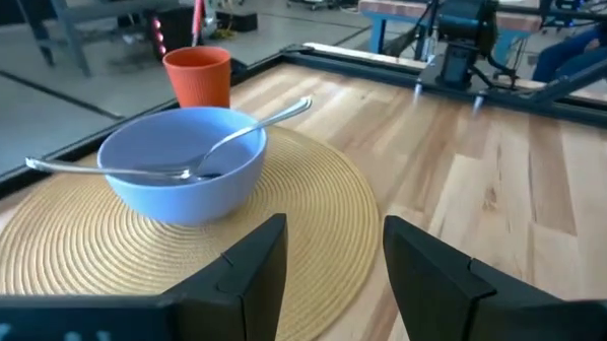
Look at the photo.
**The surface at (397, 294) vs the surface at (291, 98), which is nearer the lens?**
The surface at (397, 294).

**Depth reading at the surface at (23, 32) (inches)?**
158.2 inches.

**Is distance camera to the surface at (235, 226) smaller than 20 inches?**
Yes.

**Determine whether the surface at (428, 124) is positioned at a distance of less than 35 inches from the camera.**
Yes.

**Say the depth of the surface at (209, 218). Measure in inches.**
12.1 inches.

